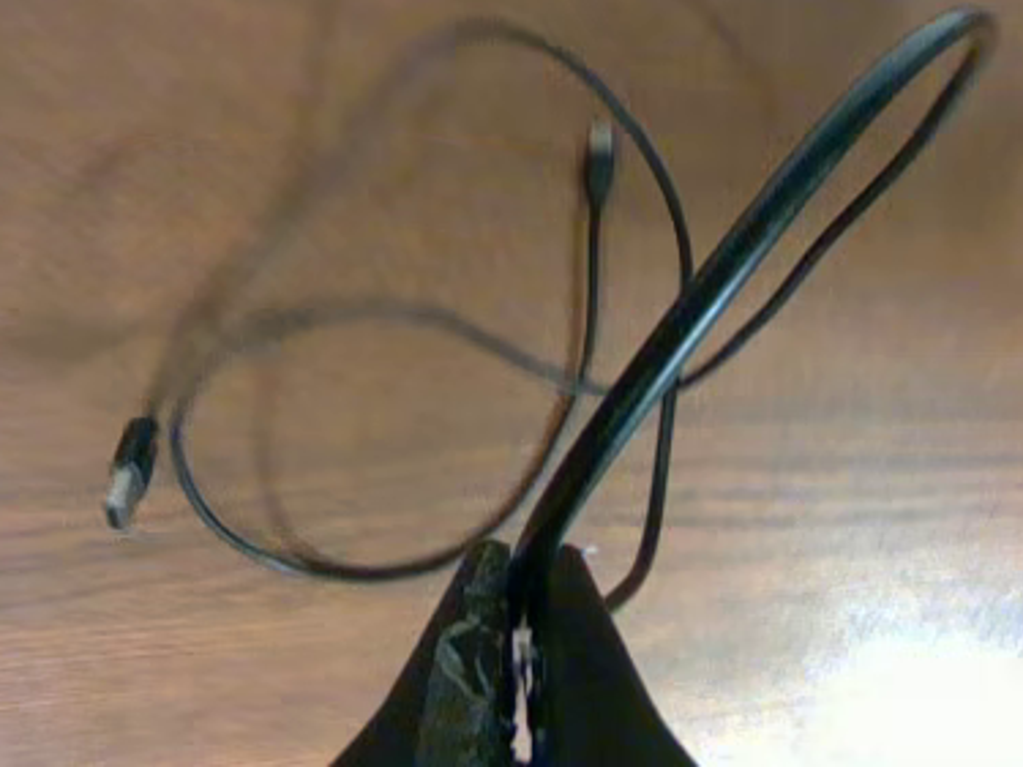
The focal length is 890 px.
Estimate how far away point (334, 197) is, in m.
0.298
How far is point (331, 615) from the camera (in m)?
0.292
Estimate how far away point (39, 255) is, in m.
0.274
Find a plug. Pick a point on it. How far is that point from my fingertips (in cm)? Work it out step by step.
Where the fingertips would meet: pixel (536, 591), depth ≈ 9.5 cm
Plug: pixel (135, 457), depth ≈ 27.7 cm
Forward = object depth − fingertip depth = 27.7 − 9.5 = 18.2 cm
Right of the fingertips ≈ -12.8 cm
Down from the fingertips ≈ 2.3 cm
Total distance = √(forward² + right² + down²) = √(18.2² + (-12.8)² + 2.3²) = 22.4 cm
